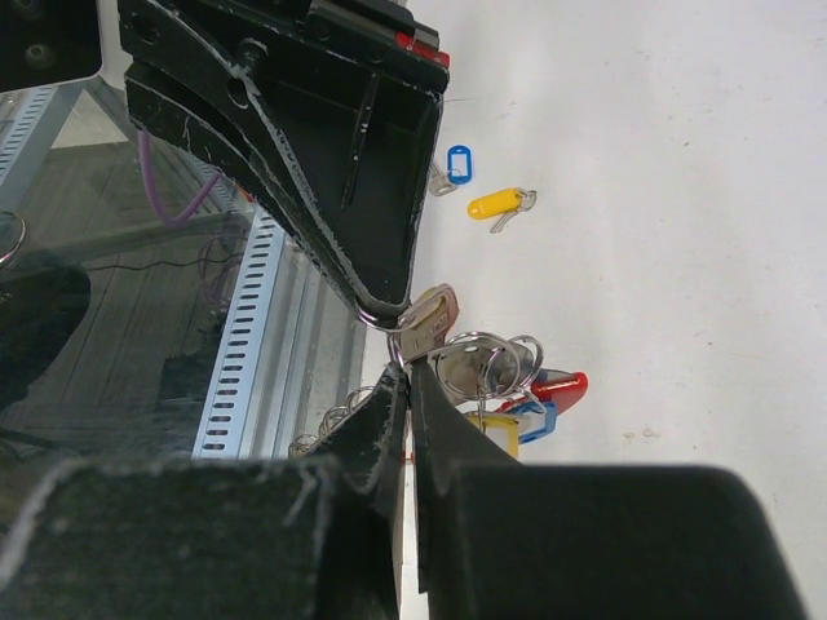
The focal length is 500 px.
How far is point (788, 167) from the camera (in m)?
0.411
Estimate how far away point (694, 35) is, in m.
0.504
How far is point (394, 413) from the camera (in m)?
0.103
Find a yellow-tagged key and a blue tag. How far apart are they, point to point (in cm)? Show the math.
Yellow-tagged key: at (507, 200), depth ≈ 43.7 cm
Blue tag: at (460, 171), depth ≈ 46.5 cm
Difference across the image ≈ 5.1 cm
Depth difference = 46.5 - 43.7 = 2.8 cm
Straight-line distance = √(difference across the image² + depth difference²) = √(5.1² + 2.8²) = 5.8 cm
